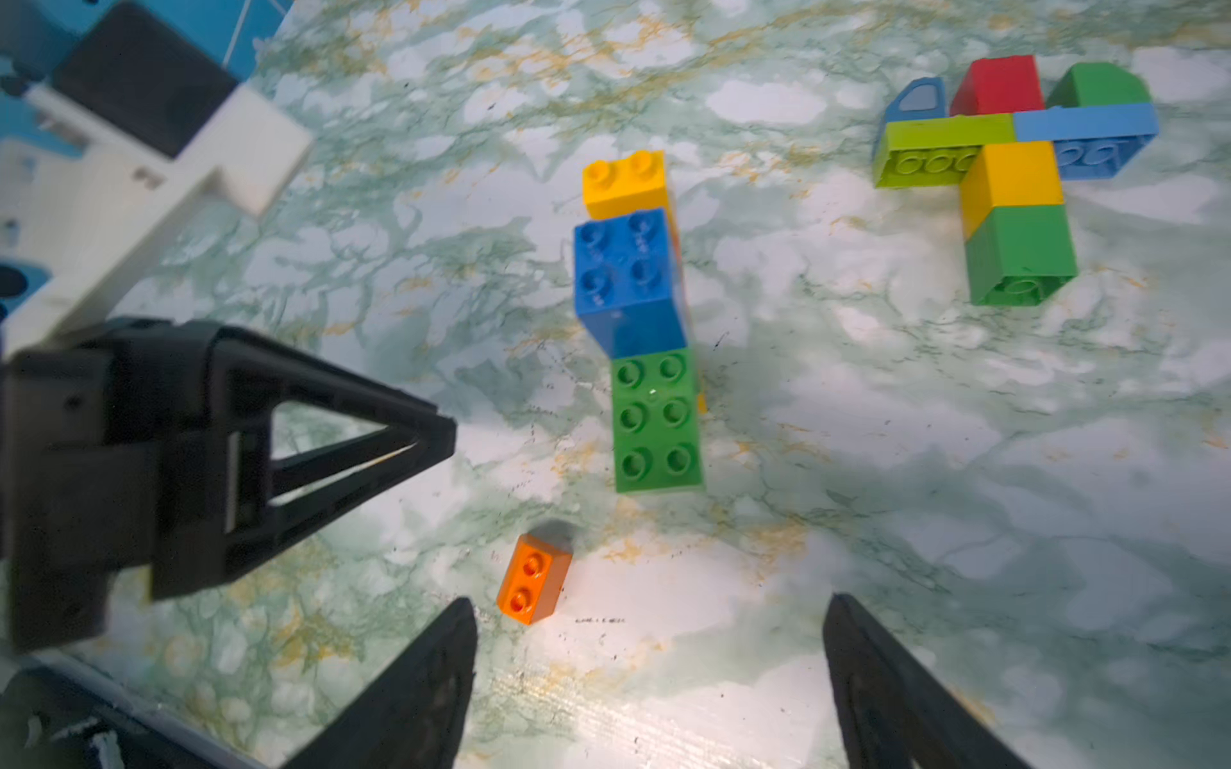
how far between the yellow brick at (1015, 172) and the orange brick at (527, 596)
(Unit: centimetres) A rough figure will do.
It comes to 32 centimetres.
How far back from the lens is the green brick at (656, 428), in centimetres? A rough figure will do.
I'd estimate 15 centimetres.
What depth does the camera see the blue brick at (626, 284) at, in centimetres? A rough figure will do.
The blue brick at (626, 284) sits about 13 centimetres away.
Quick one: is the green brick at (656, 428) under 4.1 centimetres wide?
Yes.
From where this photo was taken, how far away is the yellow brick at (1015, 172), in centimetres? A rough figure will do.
23 centimetres or so.
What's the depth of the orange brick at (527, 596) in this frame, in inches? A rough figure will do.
8 inches from the camera.
